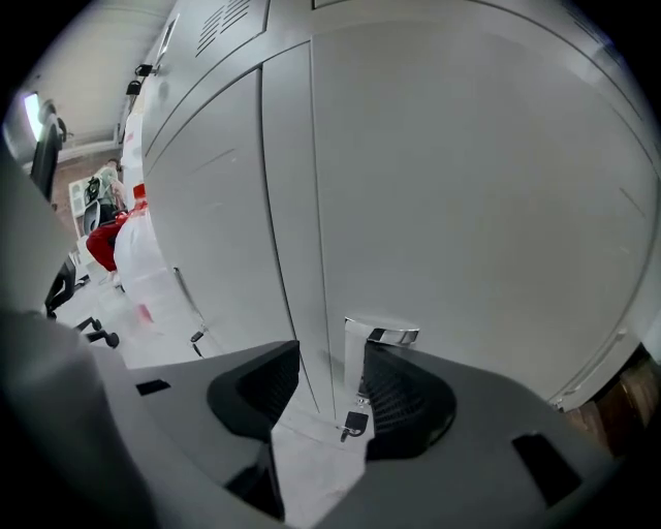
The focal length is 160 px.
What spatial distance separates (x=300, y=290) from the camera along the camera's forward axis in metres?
0.10

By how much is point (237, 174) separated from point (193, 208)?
6.9 centimetres

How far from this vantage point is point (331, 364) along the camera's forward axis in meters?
0.13

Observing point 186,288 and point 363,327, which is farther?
point 186,288

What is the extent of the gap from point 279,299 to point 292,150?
9.5 centimetres

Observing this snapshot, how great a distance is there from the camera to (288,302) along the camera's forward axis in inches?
4.26

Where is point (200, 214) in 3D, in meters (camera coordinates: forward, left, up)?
(0.103, 0.107, 0.041)

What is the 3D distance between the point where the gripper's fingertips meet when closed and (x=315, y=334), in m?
0.009

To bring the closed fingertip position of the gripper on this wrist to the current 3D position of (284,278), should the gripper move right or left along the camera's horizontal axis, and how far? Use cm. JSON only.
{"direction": "left", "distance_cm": 2.4}

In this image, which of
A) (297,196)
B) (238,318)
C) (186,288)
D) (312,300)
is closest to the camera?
(297,196)

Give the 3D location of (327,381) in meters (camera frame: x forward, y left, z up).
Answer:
(0.144, 0.004, -0.125)

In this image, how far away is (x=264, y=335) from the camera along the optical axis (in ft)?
0.47

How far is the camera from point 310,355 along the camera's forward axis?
0.13 meters

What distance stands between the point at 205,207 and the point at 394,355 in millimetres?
161

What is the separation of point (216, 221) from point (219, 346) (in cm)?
26.7

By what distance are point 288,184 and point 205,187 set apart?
0.07 m

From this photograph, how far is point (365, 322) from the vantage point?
9.3cm

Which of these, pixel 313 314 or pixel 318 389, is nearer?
pixel 313 314

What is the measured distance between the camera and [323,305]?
0.322 ft

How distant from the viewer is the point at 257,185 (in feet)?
0.25

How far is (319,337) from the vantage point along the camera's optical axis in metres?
0.11

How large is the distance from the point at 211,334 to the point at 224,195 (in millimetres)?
262

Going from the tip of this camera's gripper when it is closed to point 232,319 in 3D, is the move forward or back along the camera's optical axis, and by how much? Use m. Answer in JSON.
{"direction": "forward", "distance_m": 0.050}

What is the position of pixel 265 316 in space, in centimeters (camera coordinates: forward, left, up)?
(12.6, 5.7, -4.5)

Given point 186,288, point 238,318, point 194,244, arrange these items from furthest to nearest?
1. point 186,288
2. point 238,318
3. point 194,244

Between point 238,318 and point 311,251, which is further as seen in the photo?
point 238,318

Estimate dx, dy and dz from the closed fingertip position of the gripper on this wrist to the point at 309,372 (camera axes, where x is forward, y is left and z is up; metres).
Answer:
(0.040, 0.017, -0.062)
